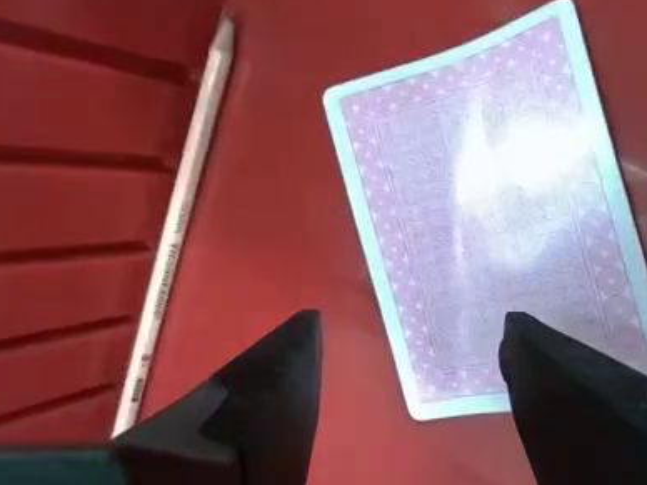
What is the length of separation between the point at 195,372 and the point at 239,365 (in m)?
0.13

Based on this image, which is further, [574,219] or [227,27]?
[227,27]

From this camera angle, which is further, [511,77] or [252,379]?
[511,77]

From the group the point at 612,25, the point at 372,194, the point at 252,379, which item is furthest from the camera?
the point at 372,194

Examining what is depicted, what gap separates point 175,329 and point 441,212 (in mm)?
120

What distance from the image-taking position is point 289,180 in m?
0.17

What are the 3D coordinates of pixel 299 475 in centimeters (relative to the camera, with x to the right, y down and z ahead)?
(-0.4, 3.8, 8.8)

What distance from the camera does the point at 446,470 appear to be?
14.5 cm

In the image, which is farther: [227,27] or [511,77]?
[227,27]

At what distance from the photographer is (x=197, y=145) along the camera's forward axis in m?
0.19

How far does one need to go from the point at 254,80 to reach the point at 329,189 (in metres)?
0.05

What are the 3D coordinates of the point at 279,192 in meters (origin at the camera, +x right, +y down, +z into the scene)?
(-0.014, -0.016, 0.176)

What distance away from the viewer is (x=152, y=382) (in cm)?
22.2

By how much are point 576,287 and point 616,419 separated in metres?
0.06

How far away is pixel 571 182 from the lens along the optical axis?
120 mm

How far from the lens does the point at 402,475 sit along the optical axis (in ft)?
0.50

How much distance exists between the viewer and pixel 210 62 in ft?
0.60

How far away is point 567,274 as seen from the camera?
0.401 ft

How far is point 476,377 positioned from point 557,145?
0.06 meters

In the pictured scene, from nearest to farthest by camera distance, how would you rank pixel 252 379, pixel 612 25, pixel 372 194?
pixel 252 379
pixel 612 25
pixel 372 194

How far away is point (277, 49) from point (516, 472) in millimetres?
141

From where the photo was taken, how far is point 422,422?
0.488 ft

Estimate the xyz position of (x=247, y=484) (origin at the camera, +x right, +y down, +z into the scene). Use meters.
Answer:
(-0.009, 0.028, 0.062)
